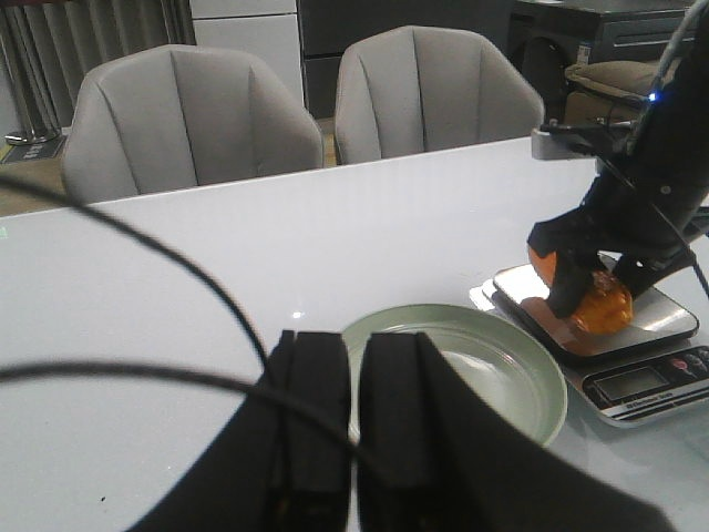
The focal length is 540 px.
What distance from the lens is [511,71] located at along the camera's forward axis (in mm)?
1213

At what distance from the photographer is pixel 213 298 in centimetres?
61.3

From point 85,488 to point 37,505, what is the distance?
0.033 meters

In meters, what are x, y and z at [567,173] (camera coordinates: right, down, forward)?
(0.340, -0.109, 0.875)

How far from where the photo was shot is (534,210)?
765 mm

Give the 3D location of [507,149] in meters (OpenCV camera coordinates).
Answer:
(0.278, -0.168, 0.991)

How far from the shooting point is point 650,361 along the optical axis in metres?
0.450

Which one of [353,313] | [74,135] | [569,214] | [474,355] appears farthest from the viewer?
[74,135]

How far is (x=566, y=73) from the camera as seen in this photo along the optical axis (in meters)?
1.995

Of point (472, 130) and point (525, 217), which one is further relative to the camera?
point (472, 130)

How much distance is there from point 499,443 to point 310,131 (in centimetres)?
106.3

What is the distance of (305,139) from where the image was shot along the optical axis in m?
1.103

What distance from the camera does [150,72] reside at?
108.8 centimetres

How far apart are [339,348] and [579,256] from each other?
35.2 cm

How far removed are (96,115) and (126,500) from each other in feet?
2.681

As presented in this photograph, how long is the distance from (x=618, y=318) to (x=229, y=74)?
91.9 centimetres

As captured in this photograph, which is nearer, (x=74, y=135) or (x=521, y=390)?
(x=521, y=390)

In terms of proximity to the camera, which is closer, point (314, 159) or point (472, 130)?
point (314, 159)

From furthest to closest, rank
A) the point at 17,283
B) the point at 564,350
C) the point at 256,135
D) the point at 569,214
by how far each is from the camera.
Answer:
the point at 256,135
the point at 17,283
the point at 564,350
the point at 569,214

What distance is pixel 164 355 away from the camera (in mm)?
530

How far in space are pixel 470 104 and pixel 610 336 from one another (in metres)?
0.893

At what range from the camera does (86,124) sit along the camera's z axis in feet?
3.297

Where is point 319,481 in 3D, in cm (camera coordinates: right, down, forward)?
(-0.5, 3.3, 7.4)
